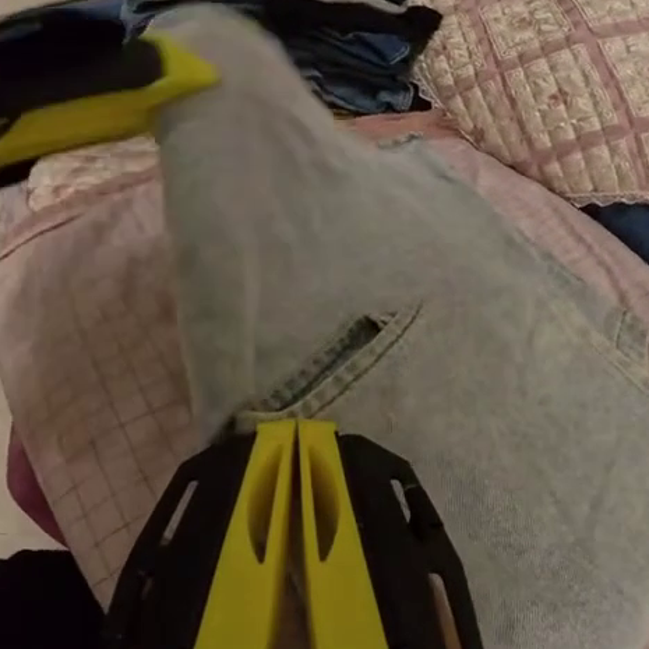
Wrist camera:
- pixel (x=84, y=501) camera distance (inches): 8
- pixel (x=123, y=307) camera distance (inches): 12
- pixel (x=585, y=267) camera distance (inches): 19
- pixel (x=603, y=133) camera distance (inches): 21
